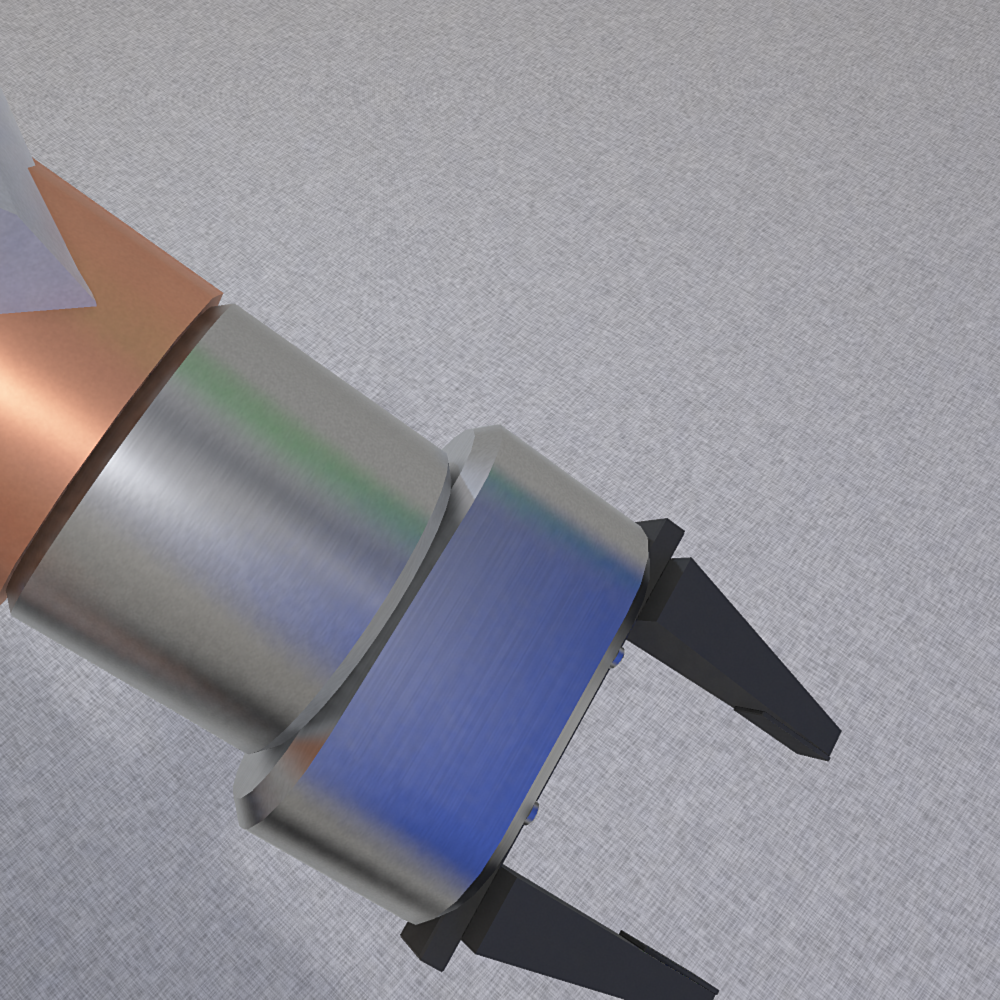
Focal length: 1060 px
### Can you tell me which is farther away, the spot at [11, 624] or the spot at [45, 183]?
the spot at [11, 624]

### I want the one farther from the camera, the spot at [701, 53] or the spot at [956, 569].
the spot at [701, 53]

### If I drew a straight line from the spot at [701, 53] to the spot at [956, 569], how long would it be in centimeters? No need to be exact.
91 centimetres

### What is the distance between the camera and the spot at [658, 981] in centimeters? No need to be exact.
22 centimetres

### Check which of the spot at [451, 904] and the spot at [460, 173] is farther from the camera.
the spot at [460, 173]

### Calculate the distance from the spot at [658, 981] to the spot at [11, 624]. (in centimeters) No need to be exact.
103 centimetres

